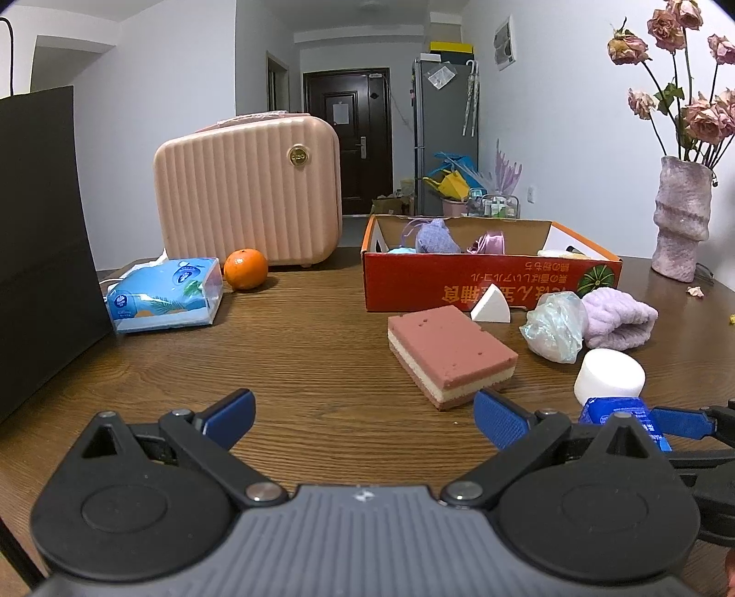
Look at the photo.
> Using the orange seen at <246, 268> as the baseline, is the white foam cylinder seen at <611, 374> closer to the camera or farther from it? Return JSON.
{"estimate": "closer"}
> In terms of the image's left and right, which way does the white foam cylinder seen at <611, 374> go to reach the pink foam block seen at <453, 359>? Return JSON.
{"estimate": "left"}
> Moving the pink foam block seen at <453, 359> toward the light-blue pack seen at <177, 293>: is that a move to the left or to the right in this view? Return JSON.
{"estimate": "left"}
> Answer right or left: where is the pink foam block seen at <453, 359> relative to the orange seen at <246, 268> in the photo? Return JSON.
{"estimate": "right"}
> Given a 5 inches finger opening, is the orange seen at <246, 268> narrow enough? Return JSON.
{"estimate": true}
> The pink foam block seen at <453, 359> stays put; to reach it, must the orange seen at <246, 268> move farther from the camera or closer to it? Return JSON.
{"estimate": "closer"}
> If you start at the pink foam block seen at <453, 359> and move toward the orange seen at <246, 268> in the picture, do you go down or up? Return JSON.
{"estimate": "up"}
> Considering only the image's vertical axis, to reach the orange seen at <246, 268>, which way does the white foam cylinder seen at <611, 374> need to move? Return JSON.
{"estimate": "up"}
